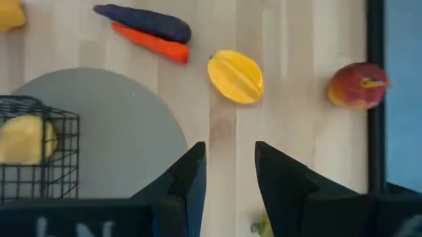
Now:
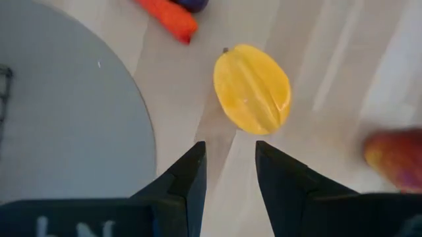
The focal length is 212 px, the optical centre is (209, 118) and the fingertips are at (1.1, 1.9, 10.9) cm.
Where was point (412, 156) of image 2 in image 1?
[354, 85]
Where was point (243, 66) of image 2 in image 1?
[225, 62]
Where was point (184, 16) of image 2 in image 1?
[180, 47]
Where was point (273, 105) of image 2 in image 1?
[253, 81]
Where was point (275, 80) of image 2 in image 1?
[249, 67]
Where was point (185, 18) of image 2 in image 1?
[181, 48]
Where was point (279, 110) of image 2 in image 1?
[258, 86]
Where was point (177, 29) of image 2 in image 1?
[178, 55]
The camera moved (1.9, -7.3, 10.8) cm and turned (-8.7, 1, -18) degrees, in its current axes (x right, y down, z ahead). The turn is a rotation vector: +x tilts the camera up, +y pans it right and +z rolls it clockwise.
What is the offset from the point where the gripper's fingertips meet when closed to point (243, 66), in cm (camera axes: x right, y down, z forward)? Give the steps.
In image 1: (225, 62)
Lens distortion: small
Corrected for the turn = (225, 62) rotated by (8.7, -1, 18) degrees = (245, 34)
Shift in y = 34 − 66 = -32 px
Pixels from centre = 34 − 118 = -84 px
Depth = (focal length × move down − pixels from centre × move ahead) ÷ shift = (212 × (-7.3) − (-84) × 10.8) ÷ (-32) = (-1547.6 − (-907.2)) ÷ (-32) = -640.4 ÷ (-32) = 20.0 cm
Right of the camera = (x − centre x) × depth ÷ focal length = (243 − 209) × 20.0 ÷ 212 = 3.2 cm
Down from the camera = (y − centre y) × depth ÷ focal length = (66 − 118) × 20.0 ÷ 212 = -4.9 cm
Offset = (right, down, depth) − fingertips = (3.2, -4.9, 20.0) − (1.1, 1.9, 10.9) = (2.1, -6.8, 9.1) cm
Between the fingers? no
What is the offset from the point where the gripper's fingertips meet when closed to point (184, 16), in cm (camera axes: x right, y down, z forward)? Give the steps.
In image 1: (180, 47)
Lens distortion: small
Corrected for the turn = (180, 47) rotated by (8.7, -1, 18) degrees = (204, 3)
Shift in x = 204 − 184 = 20 px
Pixels from centre = 204 − 209 = -5 px
Depth = (focal length × move right − pixels from centre × move ahead) ÷ shift = (212 × 1.9 − (-5) × 10.8) ÷ 20 = (402.8 − (-54)) ÷ 20 = 456.8 ÷ 20 = 22.8 cm
Right of the camera = (x − centre x) × depth ÷ focal length = (184 − 209) × 22.8 ÷ 212 = -2.7 cm
Down from the camera = (y − centre y) × depth ÷ focal length = (16 − 118) × 22.8 ÷ 212 = -11.0 cm
Offset = (right, down, depth) − fingertips = (-2.7, -11.0, 22.8) − (1.1, 1.9, 10.9) = (-3.8, -12.9, 11.9) cm
Between the fingers? no
